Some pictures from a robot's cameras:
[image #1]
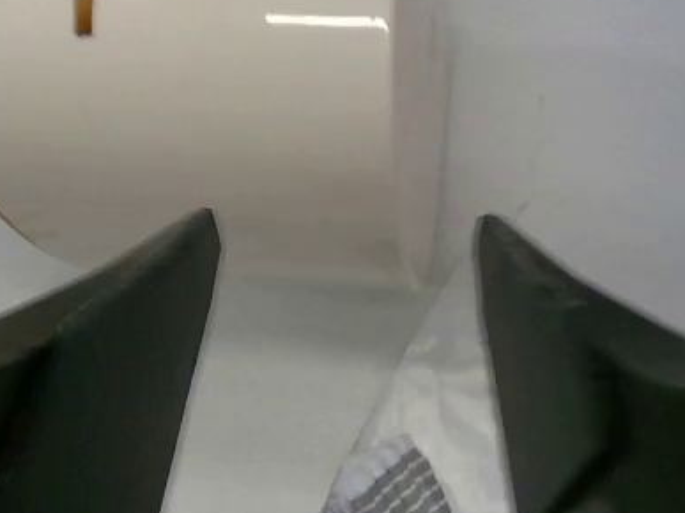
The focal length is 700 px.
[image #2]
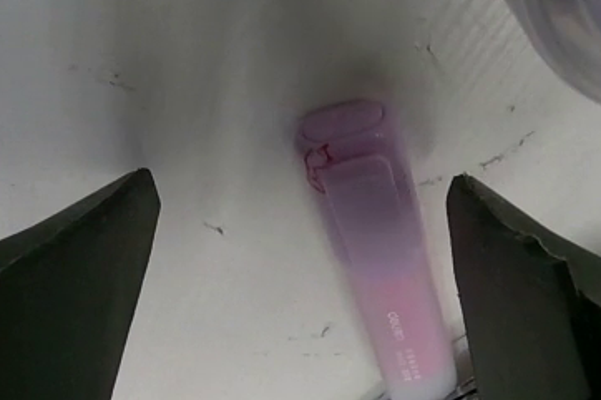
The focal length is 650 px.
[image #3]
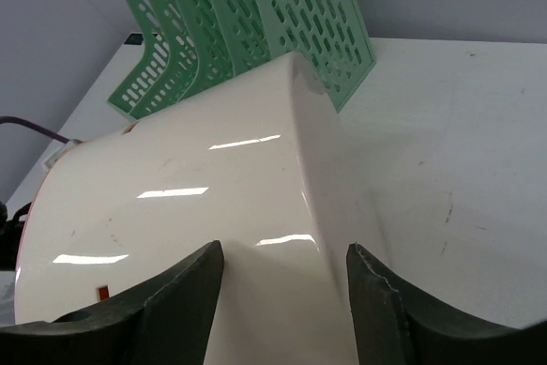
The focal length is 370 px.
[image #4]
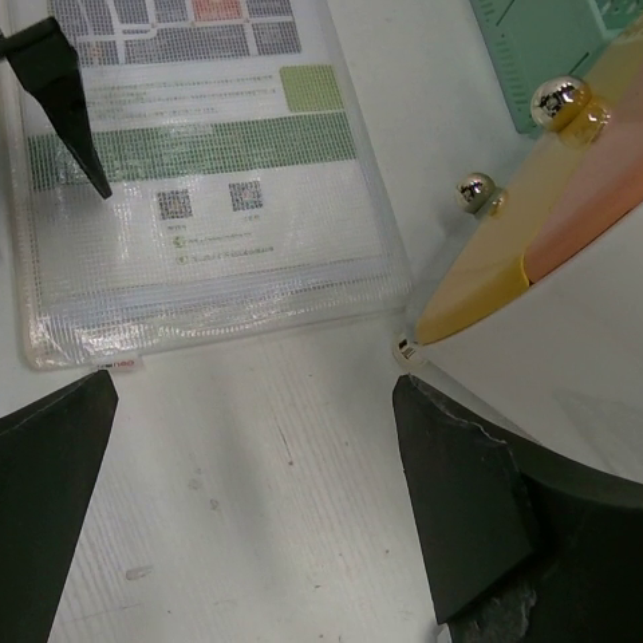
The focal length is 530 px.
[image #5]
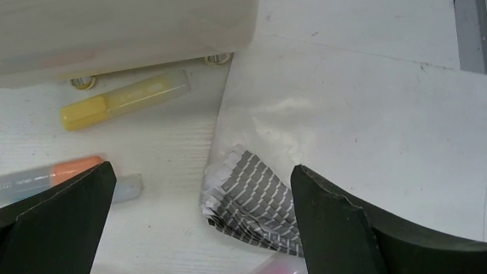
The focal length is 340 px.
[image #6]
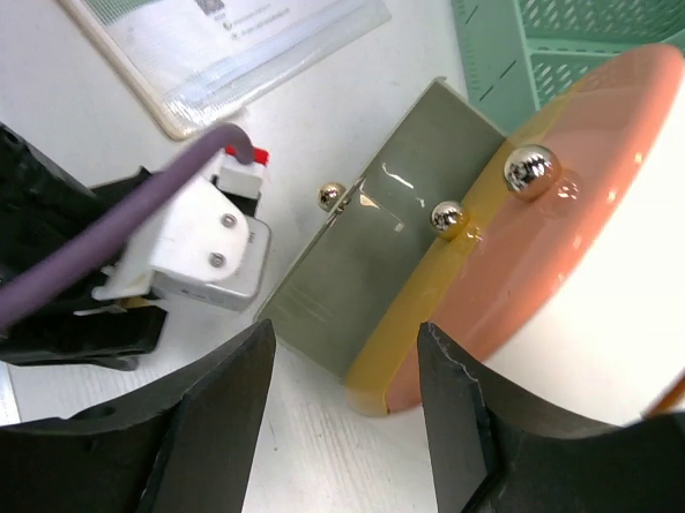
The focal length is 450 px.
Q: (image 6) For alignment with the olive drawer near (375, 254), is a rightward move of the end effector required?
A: Yes.
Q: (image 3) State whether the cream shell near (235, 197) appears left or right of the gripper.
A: Left.
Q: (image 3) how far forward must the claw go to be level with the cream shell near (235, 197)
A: 0.017 m.
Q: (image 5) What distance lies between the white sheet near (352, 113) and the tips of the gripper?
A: 0.186 m.
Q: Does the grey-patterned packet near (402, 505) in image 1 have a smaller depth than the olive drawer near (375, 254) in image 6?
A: No.
